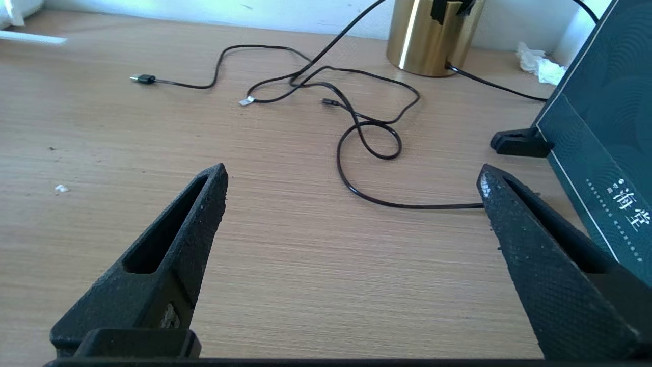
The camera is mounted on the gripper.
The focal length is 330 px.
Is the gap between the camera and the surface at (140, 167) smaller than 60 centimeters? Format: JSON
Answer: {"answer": true}
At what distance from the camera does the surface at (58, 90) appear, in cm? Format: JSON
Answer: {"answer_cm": 40.9}
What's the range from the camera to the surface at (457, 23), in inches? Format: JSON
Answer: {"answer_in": 17.0}
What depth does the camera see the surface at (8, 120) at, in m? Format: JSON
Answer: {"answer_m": 0.366}
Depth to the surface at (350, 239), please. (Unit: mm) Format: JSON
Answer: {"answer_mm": 290}
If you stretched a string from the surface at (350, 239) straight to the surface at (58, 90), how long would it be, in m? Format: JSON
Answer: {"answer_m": 0.414}
